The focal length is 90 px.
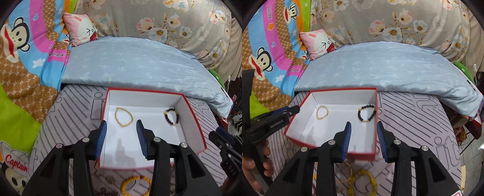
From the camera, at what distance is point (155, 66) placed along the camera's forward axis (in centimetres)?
42.7

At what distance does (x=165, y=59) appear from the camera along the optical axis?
0.54m

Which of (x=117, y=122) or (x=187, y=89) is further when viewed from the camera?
(x=187, y=89)

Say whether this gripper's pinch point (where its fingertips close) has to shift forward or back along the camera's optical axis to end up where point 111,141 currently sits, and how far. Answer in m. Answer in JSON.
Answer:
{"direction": "forward", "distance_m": 0.064}

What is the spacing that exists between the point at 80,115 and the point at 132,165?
0.607ft

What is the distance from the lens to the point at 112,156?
0.562ft

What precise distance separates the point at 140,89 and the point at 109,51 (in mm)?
387

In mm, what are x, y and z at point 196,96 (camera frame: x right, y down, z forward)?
(346, -5, 322)

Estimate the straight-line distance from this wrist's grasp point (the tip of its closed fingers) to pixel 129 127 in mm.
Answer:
106

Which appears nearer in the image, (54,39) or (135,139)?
(135,139)

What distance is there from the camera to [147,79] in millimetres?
328

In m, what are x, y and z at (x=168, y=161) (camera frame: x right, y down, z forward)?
(0.033, 0.045, 0.047)

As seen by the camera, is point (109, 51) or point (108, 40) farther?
point (108, 40)

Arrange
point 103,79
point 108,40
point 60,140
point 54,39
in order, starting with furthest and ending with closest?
point 108,40
point 54,39
point 103,79
point 60,140

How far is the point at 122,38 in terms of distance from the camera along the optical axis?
796 mm

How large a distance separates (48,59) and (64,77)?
15.8 centimetres

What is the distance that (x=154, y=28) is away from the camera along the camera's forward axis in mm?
730

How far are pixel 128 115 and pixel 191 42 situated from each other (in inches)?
46.00

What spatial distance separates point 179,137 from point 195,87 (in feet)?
0.95

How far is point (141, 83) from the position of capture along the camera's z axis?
0.31 meters

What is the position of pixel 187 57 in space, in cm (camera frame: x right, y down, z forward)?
(72.2, -44.1, 76.3)

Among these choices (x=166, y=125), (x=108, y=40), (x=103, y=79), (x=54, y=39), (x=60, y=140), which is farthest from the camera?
(x=108, y=40)

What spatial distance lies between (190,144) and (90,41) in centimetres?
97.8

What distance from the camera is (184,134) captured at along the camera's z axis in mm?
211

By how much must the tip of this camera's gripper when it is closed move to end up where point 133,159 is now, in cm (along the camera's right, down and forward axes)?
(2.6, 9.8, 3.8)

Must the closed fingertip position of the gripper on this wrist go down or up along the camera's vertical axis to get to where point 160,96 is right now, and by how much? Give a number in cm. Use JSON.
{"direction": "up", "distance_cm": 3.7}

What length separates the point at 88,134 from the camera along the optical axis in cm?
20.3
